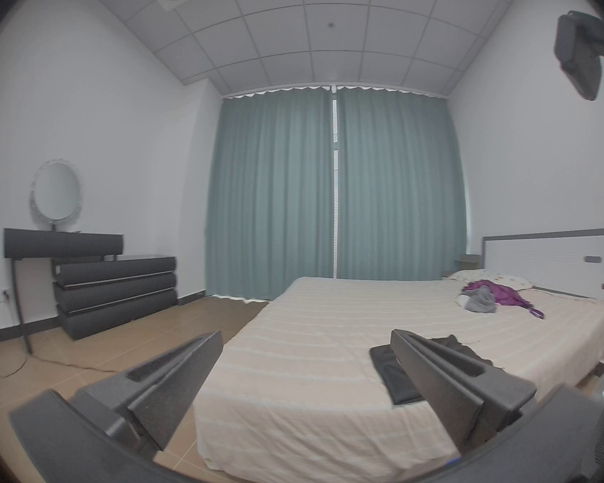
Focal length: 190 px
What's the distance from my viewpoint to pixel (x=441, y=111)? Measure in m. ~1.83 m
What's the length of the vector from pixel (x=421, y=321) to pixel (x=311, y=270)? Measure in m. ~1.46 m
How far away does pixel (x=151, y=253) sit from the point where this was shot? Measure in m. ~1.81 m
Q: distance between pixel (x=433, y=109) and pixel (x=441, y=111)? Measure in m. ~0.12 m
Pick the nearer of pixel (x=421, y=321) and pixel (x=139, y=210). Pixel (x=421, y=321)
